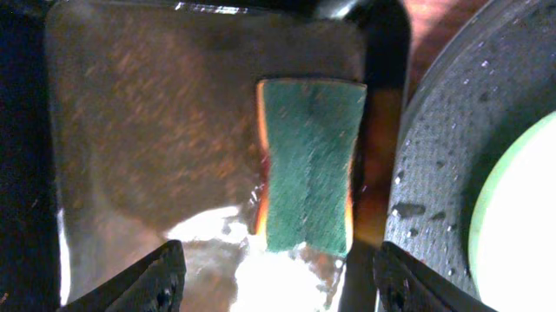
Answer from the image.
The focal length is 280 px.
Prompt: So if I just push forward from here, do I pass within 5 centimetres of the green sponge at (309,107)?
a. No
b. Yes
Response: b.

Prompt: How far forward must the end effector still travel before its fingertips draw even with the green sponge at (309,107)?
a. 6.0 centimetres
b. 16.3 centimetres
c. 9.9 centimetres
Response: a.

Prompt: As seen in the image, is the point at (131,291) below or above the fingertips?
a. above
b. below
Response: b.

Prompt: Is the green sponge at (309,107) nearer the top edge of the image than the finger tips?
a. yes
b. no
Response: a.

